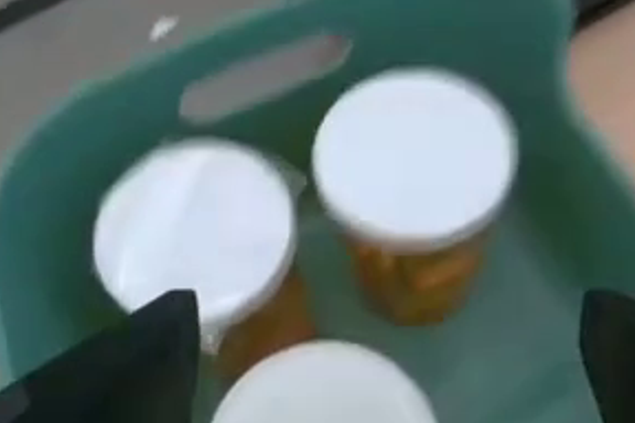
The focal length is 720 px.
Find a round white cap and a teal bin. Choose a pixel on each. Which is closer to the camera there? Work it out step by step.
Round white cap: at (195, 228), depth ≈ 15.4 cm
Teal bin: at (464, 9), depth ≈ 18.0 cm
Compare the depths: 15.4 < 18.0
Closer to the camera: round white cap
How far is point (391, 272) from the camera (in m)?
0.182
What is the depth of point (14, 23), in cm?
148.6
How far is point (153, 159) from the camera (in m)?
0.165
